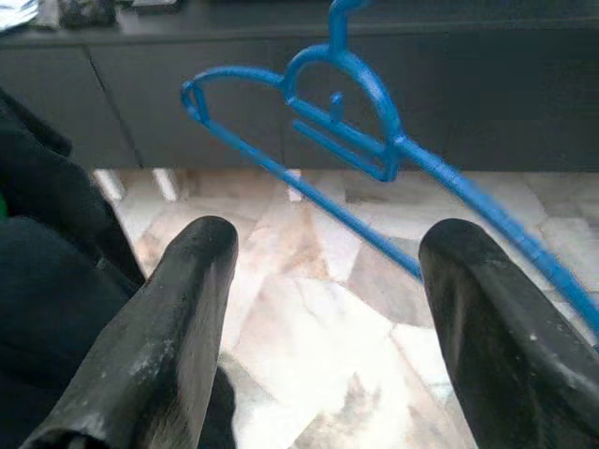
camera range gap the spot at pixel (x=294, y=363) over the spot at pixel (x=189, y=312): 74 cm.
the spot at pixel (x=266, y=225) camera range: 107 cm.
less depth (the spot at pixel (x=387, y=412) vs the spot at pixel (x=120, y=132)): The spot at pixel (x=387, y=412).
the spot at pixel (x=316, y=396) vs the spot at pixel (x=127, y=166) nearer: The spot at pixel (x=316, y=396).
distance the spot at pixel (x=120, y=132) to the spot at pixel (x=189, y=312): 93 cm.
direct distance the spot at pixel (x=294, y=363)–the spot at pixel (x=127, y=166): 62 cm.
